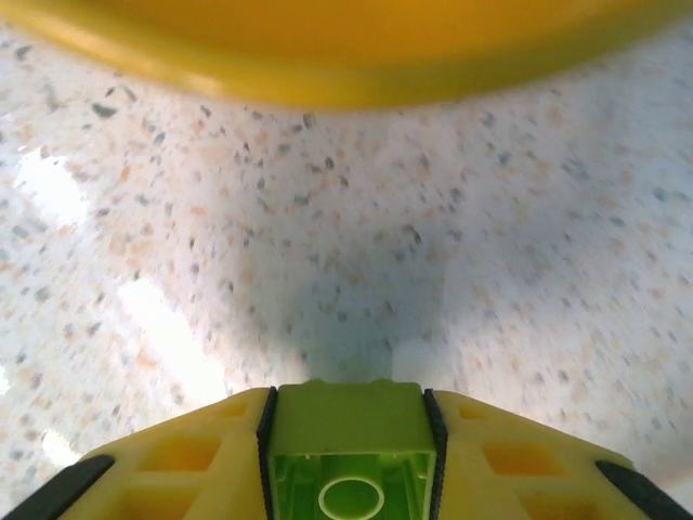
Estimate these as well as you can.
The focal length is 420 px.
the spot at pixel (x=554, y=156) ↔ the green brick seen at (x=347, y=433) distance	3 in
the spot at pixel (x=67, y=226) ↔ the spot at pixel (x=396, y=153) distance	3 in
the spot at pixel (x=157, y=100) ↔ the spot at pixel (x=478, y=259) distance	3 in
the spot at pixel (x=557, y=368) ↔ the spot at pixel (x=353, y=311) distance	2 in
